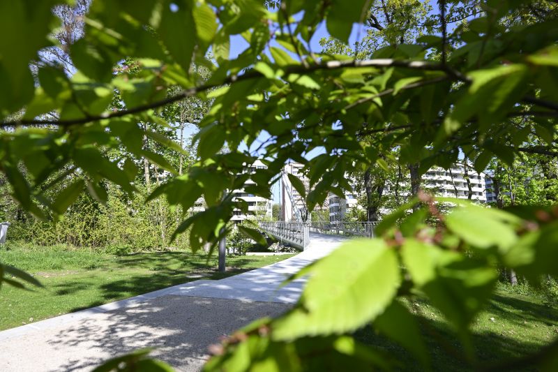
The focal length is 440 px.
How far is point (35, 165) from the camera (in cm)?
56.5
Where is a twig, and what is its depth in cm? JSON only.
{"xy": [393, 90], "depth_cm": 58.2}
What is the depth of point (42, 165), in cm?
56.7
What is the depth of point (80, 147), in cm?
57.0
